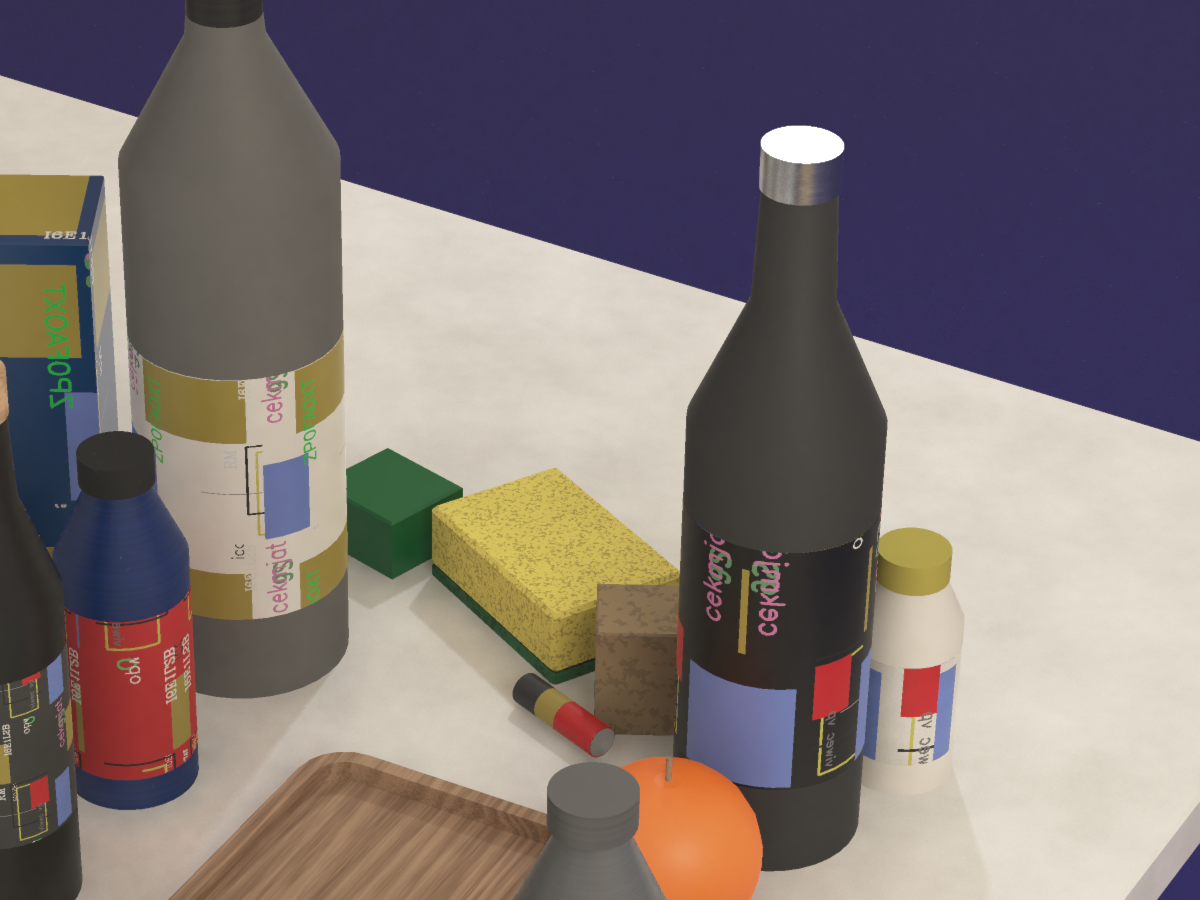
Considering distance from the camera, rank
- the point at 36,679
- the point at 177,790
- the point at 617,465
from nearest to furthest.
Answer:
the point at 36,679 < the point at 177,790 < the point at 617,465

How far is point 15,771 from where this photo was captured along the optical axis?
134.6cm

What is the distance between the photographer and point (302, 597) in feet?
4.929

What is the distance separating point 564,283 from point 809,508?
0.514m

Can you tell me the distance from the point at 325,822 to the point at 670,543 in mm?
257

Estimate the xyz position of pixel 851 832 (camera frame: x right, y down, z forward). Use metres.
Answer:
(0.100, 0.153, 1.442)

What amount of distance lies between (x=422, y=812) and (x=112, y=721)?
129 mm

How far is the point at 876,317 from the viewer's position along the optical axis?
3146mm

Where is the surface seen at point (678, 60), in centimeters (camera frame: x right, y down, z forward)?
(7.8, -38.6, 358.2)

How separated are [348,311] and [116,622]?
0.427 meters

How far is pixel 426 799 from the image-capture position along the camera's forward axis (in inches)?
57.13

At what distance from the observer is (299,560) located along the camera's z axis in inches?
58.74

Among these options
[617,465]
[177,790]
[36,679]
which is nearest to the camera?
[36,679]

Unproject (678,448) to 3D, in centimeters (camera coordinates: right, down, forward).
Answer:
(3.7, -0.1, 169.7)

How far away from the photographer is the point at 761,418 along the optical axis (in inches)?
52.27

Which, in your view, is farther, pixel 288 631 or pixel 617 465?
pixel 617 465

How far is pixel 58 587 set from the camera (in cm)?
133.4

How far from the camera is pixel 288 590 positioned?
1.496 metres

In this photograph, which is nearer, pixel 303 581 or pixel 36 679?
pixel 36 679

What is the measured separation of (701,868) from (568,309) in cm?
51.9

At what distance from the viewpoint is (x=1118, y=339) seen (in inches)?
122.91

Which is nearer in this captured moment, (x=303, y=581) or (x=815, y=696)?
(x=815, y=696)

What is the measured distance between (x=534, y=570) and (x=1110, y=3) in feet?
7.569
